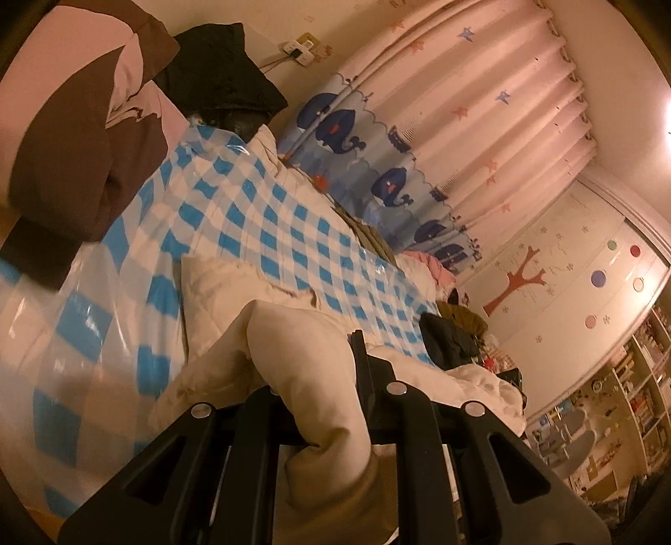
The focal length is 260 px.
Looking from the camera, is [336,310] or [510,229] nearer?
[336,310]

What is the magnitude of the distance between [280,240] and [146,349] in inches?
21.02

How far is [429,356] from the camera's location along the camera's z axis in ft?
3.331

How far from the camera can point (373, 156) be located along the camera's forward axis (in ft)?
3.836

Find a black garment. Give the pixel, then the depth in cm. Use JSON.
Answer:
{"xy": [222, 71], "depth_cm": 51.8}

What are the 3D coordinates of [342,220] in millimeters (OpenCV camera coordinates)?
(33, -219, 1076)

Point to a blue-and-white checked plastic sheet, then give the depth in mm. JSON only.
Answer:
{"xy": [269, 218], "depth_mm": 738}

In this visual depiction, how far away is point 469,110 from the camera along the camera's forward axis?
1.028 m

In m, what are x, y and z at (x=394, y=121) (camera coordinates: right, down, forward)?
(0.290, -0.724, 1.060)

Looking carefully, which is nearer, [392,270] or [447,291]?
[392,270]

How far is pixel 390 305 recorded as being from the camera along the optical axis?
41.71 inches

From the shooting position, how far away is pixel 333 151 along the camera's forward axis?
1.136 metres

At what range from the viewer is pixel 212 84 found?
0.518 meters

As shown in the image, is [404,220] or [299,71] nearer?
[299,71]

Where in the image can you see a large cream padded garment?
(235, 289)

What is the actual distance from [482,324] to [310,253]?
4.875 feet

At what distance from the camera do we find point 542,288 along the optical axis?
5.017ft

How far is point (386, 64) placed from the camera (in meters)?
0.844

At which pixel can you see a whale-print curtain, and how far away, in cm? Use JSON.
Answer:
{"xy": [378, 168], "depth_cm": 121.8}

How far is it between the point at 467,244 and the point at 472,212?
11.86 inches

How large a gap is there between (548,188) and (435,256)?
1134 millimetres
